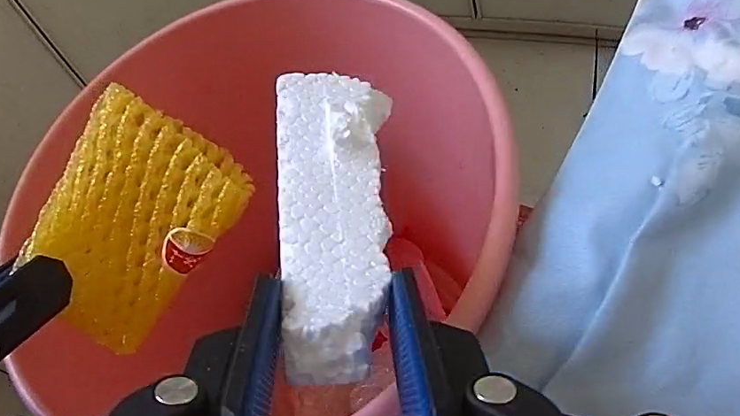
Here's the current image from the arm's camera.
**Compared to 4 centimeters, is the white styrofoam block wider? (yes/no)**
No

